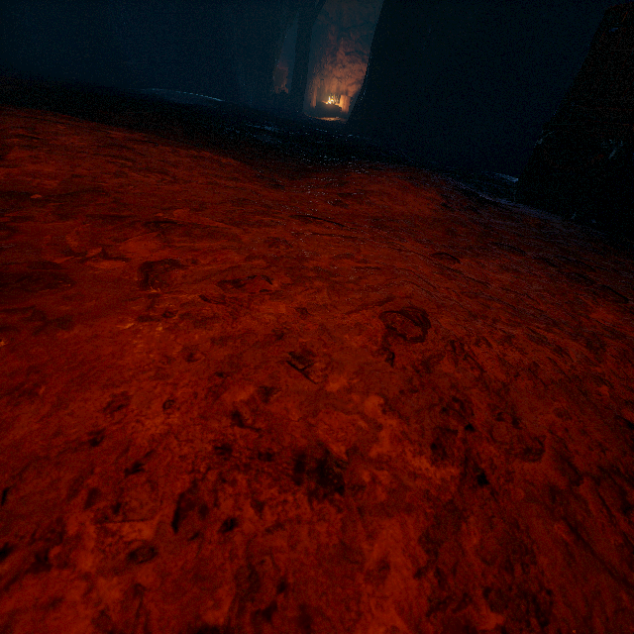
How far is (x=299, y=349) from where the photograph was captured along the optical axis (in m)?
0.76

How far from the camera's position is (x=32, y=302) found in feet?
2.60

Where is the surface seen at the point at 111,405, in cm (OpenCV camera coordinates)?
(-37, 16, 57)

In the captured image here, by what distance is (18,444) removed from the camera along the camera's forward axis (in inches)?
20.0

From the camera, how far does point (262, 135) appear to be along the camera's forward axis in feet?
14.5

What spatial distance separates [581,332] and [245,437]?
137 cm

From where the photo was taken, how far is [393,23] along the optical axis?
6.73 meters

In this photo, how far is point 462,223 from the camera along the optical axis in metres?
2.27

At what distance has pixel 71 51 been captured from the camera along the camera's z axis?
25.7ft

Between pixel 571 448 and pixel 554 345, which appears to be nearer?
pixel 571 448

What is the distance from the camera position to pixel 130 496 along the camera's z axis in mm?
457

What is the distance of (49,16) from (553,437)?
40.0 feet

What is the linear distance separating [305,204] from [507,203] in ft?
7.98

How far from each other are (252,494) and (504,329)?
99cm

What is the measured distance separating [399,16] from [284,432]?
29.6 feet

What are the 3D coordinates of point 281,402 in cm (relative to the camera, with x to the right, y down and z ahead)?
(-7, 17, 61)

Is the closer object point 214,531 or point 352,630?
point 352,630

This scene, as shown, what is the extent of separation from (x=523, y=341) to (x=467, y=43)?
8003 mm

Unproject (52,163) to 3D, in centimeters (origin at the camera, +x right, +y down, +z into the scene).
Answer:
(-140, -81, 168)

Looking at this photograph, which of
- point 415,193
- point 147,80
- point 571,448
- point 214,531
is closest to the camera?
point 214,531

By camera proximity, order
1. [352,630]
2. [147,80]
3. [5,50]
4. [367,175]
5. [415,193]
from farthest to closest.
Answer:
1. [147,80]
2. [5,50]
3. [367,175]
4. [415,193]
5. [352,630]

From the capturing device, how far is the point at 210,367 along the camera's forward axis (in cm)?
69

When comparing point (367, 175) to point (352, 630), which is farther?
point (367, 175)
